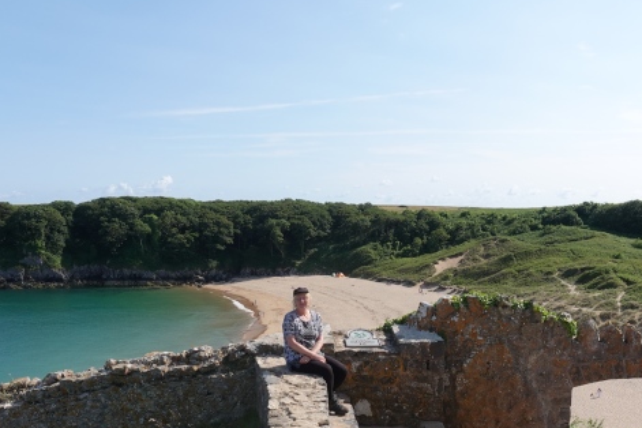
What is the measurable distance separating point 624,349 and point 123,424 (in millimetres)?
7572

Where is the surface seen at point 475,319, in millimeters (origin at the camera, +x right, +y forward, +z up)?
(2314, 9617, -1598)

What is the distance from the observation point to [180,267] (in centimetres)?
6858

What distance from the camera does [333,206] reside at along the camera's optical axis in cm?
8026

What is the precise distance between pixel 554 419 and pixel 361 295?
132ft

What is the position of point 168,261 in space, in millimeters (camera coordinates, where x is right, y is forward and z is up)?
(-16472, 69313, -5164)

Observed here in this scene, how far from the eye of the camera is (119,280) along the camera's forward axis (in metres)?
66.9

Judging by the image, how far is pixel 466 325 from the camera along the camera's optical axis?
9.62 meters

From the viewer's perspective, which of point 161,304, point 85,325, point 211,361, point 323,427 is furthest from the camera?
point 161,304

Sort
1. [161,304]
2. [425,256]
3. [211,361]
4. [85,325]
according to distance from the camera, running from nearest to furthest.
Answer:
[211,361]
[85,325]
[161,304]
[425,256]

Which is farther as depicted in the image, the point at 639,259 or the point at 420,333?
the point at 639,259

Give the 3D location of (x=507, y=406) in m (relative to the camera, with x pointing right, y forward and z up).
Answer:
(2.82, 9.56, -2.92)

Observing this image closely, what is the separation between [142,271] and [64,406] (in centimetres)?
6066

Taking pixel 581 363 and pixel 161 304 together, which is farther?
pixel 161 304

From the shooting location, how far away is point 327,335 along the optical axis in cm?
949

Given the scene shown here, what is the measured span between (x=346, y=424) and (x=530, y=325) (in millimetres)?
3847

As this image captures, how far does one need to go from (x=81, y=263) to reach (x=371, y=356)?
65069 mm

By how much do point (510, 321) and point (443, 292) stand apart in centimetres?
3948

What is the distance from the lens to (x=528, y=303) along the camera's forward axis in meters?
9.76

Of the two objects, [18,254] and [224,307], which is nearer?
[224,307]

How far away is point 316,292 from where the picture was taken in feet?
171

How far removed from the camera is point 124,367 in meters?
9.05

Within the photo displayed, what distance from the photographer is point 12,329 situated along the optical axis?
138ft
